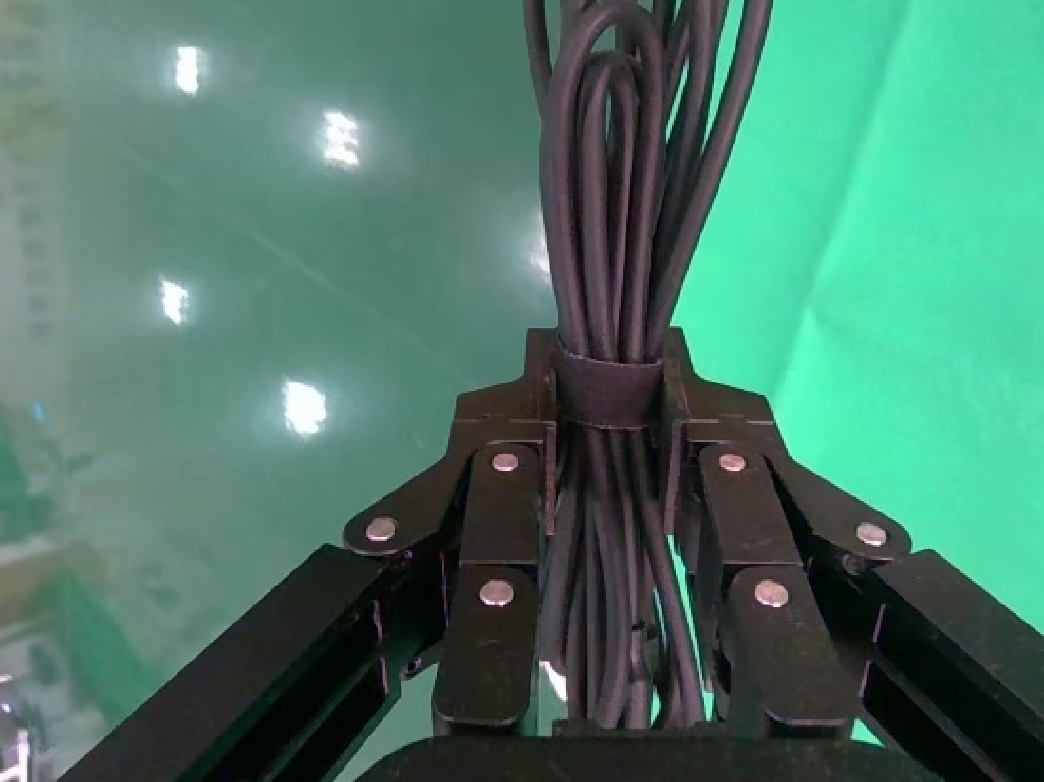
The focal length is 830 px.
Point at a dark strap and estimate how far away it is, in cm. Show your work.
Pixel: (606, 390)
Edge pixels: (601, 427), (609, 363)
Size in pixels = √((609 - 601)² + (427 - 363)²) = 64 px
True size ≈ 1.2 cm
Distance from the camera = focal length × true size / size in pixels = 830 × 1.2 / 64 = 15.6 cm
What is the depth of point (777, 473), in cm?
12.3
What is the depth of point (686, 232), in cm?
14.5
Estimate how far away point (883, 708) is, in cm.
10.2
